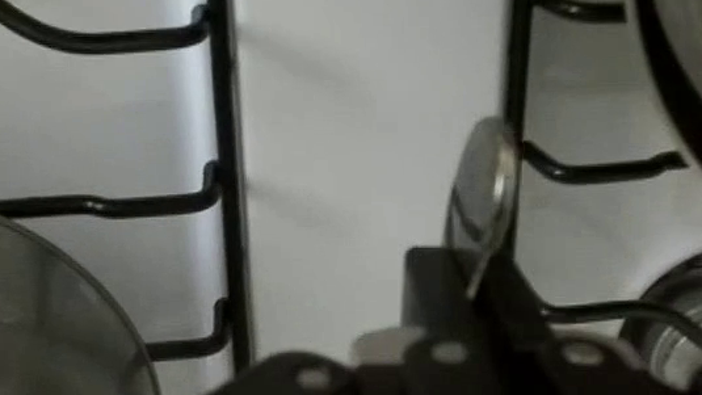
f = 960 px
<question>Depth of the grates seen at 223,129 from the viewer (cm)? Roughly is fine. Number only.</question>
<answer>34</answer>
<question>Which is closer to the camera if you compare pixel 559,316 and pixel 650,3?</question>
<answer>pixel 650,3</answer>
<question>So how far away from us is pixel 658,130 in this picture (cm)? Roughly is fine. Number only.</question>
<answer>38</answer>
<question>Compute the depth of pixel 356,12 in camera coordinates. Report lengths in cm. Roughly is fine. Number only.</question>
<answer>33</answer>
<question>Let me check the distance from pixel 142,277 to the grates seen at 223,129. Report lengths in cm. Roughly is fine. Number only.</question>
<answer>7</answer>
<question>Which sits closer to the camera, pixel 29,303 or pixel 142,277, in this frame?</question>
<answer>pixel 29,303</answer>
